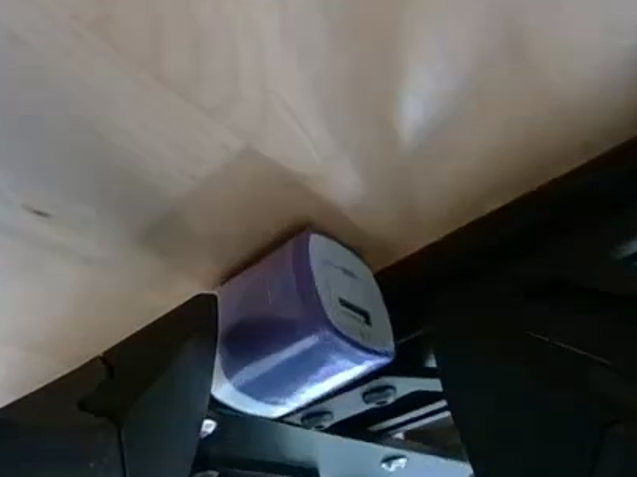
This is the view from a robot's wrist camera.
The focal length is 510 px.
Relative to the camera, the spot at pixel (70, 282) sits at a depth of 11.6 centimeters.
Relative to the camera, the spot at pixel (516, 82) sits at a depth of 9.6 centimeters.
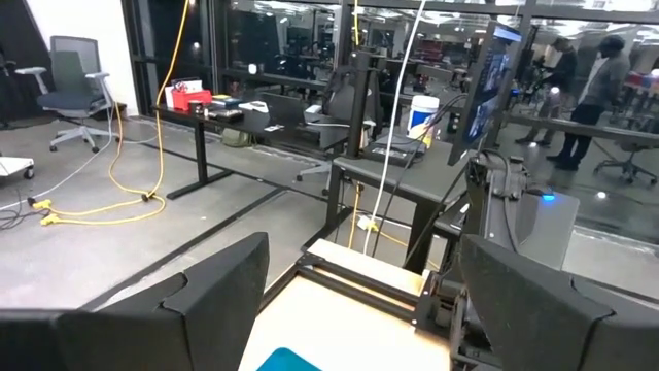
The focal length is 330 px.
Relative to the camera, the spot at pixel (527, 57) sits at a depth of 302.9 centimeters.
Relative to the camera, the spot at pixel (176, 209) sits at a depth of 268.5 centimeters.
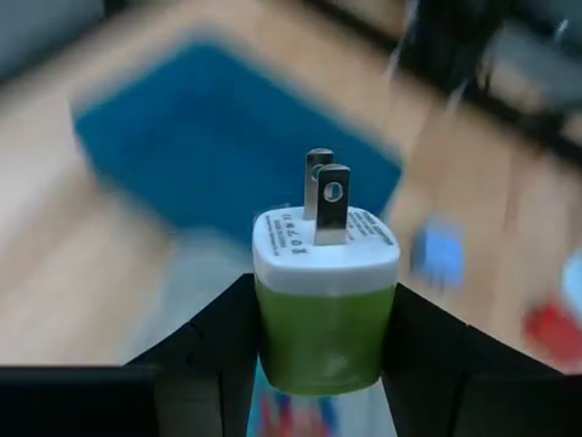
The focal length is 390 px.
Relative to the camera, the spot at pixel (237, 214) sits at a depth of 38.1 centimeters.
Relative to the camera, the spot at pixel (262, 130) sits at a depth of 44.7 centimeters.
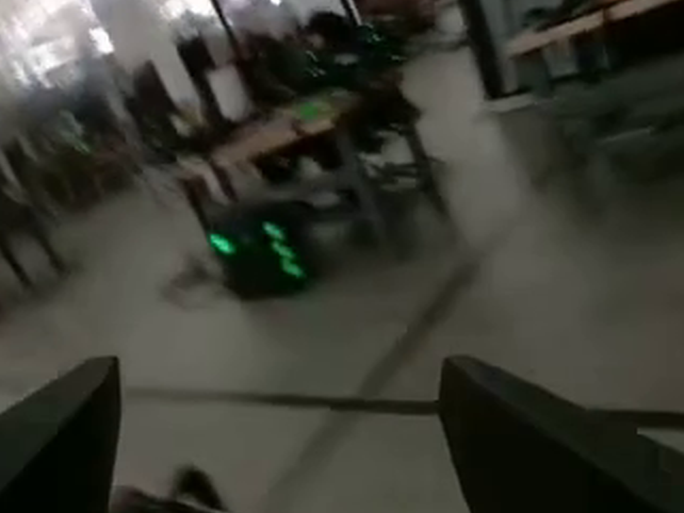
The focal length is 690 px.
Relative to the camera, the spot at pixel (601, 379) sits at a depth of 216.0 centimeters.
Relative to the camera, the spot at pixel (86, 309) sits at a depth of 494.8 centimeters.
